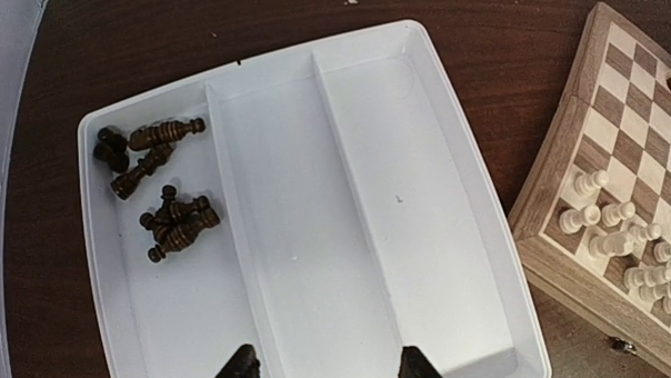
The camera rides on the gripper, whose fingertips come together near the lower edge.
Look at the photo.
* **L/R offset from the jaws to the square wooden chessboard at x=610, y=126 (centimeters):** 22.8 right
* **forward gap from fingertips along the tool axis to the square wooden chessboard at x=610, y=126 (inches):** 6.8
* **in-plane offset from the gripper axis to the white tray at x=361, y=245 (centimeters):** 2.2 right, 6.1 down
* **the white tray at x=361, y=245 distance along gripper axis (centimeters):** 14.1
